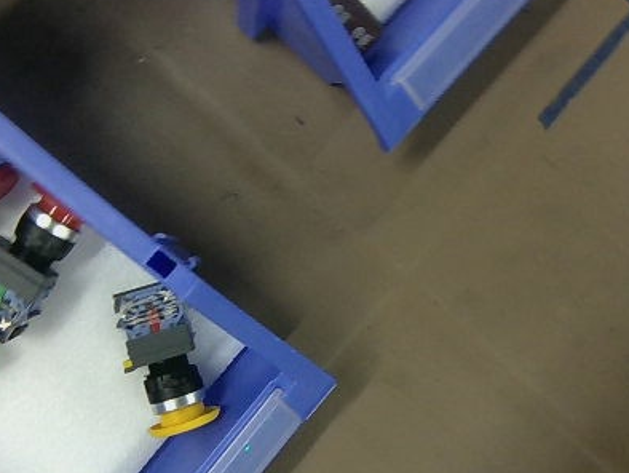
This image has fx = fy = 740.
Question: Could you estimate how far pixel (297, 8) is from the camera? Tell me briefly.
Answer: Close to 33.8 centimeters.

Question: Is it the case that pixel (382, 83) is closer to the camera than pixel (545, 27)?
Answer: yes

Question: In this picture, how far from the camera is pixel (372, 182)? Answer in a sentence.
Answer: It's about 45.3 centimeters away.

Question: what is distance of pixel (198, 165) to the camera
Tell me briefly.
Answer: Estimated at 44.2 centimeters.

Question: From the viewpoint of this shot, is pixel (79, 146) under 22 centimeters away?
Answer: no

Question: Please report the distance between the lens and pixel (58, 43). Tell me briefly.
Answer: Approximately 43.5 centimeters.

